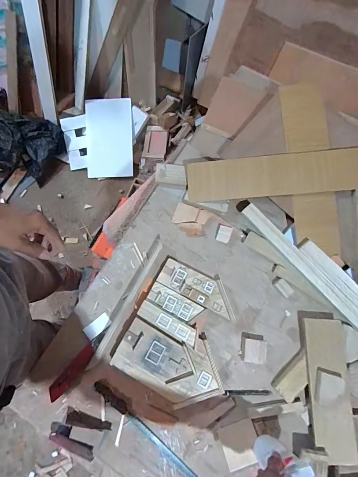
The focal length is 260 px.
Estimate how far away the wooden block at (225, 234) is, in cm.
66.5
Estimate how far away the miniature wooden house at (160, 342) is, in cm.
59.4
